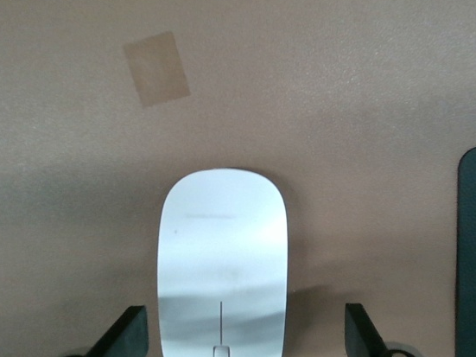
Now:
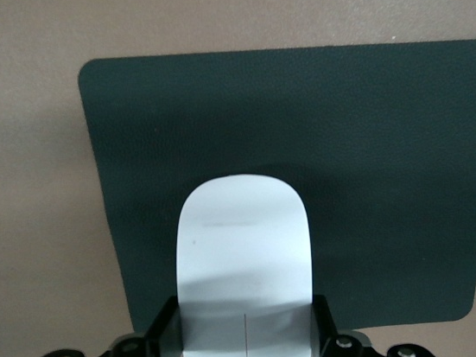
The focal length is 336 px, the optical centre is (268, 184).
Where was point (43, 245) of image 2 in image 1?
[386, 332]
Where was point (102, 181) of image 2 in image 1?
[460, 265]
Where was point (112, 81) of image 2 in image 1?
out of view
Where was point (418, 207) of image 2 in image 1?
out of view
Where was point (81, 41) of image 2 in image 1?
[470, 133]
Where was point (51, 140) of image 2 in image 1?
[421, 224]
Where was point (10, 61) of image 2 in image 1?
[402, 151]
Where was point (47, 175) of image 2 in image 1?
[409, 259]
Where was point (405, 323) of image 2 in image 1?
out of view
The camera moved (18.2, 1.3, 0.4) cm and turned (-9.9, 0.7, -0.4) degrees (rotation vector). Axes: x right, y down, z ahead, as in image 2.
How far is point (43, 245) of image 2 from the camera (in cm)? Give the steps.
Same point in image 1: (386, 332)
Lens distortion: small
Without the rotation = (386, 332) rotated by (9.9, -0.7, 0.4) degrees = (374, 267)
Disparity in x = 374 - 43 = 331 px
Pixels from centre = 374 - 268 = 106 px
Depth = (focal length * move right - pixels from centre * move ahead) / disparity = (336 * 18.2 - 106 * 0.4) / 331 = (6115.2 - 42.4) / 331 = 6072.8 / 331 = 18.3 cm
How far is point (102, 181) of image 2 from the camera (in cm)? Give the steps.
Same point in image 1: (460, 265)
Lens distortion: small
Without the rotation = (460, 265) rotated by (9.9, -0.7, 0.4) degrees = (449, 206)
Disparity in x = 449 - 102 = 347 px
Pixels from centre = 449 - 268 = 181 px
Depth = (focal length * move right - pixels from centre * move ahead) / disparity = (336 * 18.2 - 181 * 0.4) / 347 = (6115.2 - 72.4) / 347 = 6042.8 / 347 = 17.4 cm
